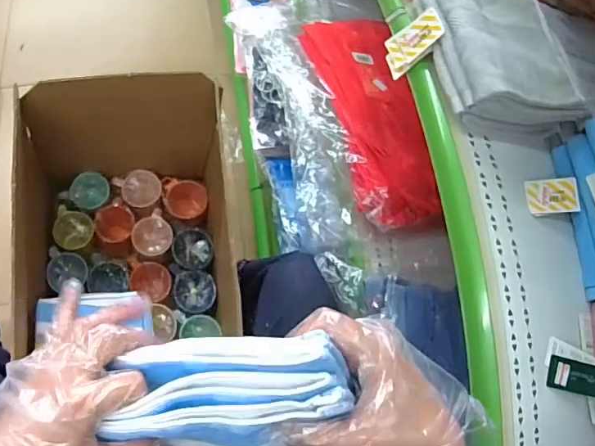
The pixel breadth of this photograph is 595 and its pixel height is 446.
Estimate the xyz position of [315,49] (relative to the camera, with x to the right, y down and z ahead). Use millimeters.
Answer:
(41, -295, 828)

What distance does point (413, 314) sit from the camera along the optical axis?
27.63 inches

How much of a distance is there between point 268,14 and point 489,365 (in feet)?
2.267

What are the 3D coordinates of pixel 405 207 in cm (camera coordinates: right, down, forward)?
(16.6, -2.7, 76.3)

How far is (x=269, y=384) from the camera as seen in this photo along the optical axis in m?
0.277

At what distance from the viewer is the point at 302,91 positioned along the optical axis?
0.789 meters

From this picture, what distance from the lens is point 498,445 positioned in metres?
0.448

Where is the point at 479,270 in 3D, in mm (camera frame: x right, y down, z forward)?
(192, 42, 505)

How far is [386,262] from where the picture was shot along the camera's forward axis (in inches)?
30.91

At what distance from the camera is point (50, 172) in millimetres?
958

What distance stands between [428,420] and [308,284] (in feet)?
1.283

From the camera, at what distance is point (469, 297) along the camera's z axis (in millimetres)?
504

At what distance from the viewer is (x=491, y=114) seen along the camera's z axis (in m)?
0.512

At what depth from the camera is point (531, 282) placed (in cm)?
52.1

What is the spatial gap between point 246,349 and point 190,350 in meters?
0.035
